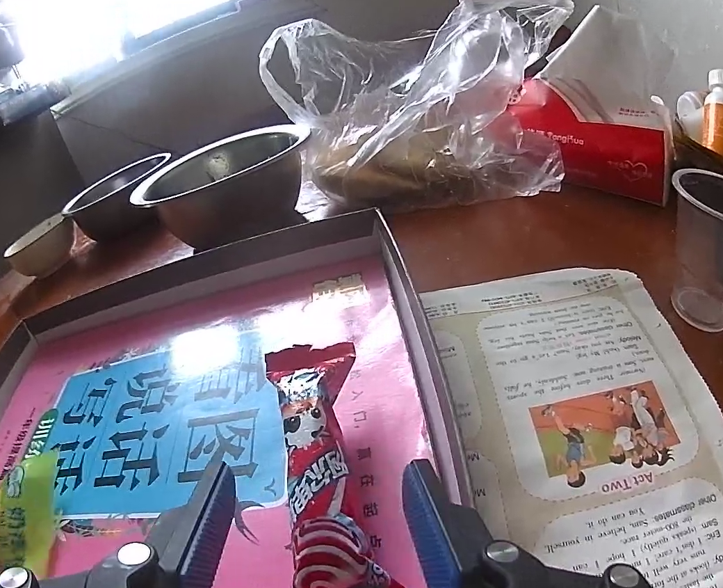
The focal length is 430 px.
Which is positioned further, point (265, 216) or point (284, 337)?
point (265, 216)

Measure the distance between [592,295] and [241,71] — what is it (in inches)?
48.49

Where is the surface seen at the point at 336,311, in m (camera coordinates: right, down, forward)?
(-0.014, 0.010, 0.239)

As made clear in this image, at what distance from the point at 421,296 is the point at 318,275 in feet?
0.222

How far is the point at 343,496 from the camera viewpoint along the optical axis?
118mm

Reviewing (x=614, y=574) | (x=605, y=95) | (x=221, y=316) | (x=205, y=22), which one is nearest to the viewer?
(x=614, y=574)

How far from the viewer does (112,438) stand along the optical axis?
0.617ft

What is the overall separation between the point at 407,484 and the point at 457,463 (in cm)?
2.5

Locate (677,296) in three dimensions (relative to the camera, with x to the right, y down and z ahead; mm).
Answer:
(187, -7, 202)

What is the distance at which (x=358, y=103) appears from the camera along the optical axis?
0.320 metres

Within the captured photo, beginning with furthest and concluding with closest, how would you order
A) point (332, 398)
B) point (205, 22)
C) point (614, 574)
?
point (205, 22) > point (332, 398) > point (614, 574)

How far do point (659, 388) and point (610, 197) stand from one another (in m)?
0.215

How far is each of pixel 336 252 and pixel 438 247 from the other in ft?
0.236

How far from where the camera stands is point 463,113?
25.2 centimetres

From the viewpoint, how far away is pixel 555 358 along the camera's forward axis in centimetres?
19.2

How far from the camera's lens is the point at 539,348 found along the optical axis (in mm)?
199

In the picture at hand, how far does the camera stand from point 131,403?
208 millimetres

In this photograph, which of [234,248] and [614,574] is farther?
[234,248]

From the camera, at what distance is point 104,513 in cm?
14.9

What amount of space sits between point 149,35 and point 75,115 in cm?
35.6

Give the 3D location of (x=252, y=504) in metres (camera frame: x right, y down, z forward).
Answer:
(-0.042, 0.082, 0.148)

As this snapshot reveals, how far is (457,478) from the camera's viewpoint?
4.81 inches

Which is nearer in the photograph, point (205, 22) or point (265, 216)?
point (265, 216)
